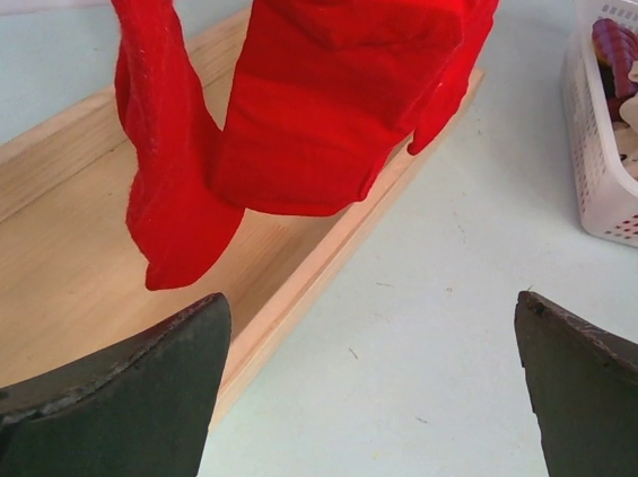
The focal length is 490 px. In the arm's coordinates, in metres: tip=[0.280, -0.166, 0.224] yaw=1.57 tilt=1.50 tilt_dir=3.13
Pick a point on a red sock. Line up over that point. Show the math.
Red sock: at (356, 34)
Where the gripper would land: (305, 454)
Error right in the image ≈ -0.016 m (measured in the arm's xy plane; from this camera angle, the point appears right of the landing spot)
Error up in the image ≈ 0.063 m
Image right, in the arm's axes = (cos(yaw), sin(yaw)) = (cos(1.57), sin(1.57)) = (0.001, 1.000)
Image up, in the arm's axes = (-sin(yaw), cos(yaw)) = (-1.000, 0.001)
Move = error right × image right + error up × image up = -0.016 × (0.001, 1.000) + 0.063 × (-1.000, 0.001) = (-0.063, -0.016) m
Target = tip + move = (0.280, -0.166) + (-0.063, -0.016) = (0.217, -0.182) m
Distance to move = √((-0.063)² + (-0.016)²) = 0.065 m
Lined up already (within 0.02 m)? 0.065 ≥ 0.02, so no
